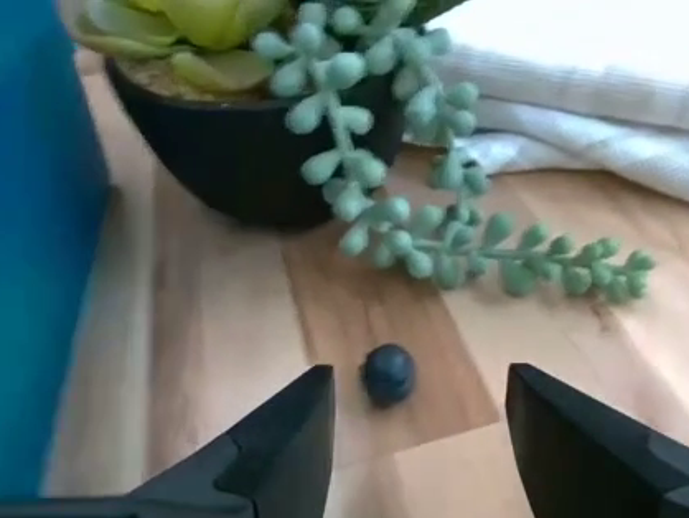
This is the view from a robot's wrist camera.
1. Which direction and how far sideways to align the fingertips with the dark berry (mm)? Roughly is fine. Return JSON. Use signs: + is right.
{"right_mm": -8}
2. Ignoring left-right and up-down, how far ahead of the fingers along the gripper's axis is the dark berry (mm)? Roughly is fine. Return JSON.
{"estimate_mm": 23}
